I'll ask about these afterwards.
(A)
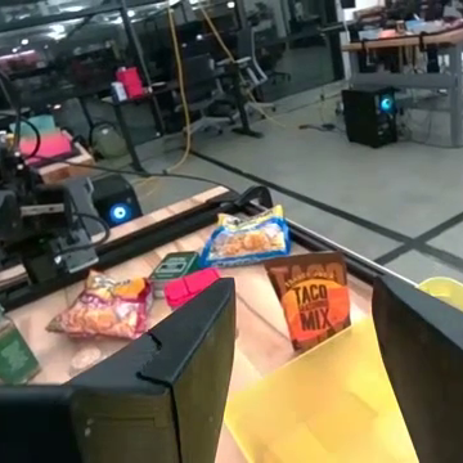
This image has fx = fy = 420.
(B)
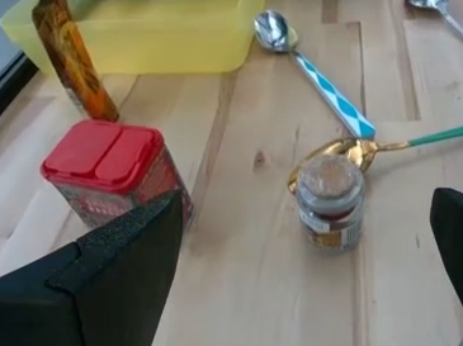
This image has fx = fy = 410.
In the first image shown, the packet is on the right.
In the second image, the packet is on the left.
